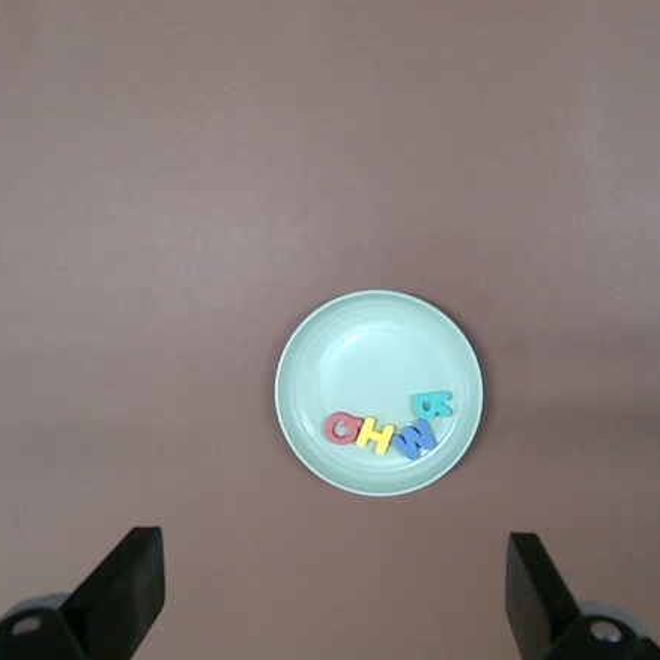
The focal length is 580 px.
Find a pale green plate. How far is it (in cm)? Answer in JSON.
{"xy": [373, 349], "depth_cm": 57.6}
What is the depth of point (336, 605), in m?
0.609
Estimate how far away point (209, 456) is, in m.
0.602
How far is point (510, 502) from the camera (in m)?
0.585
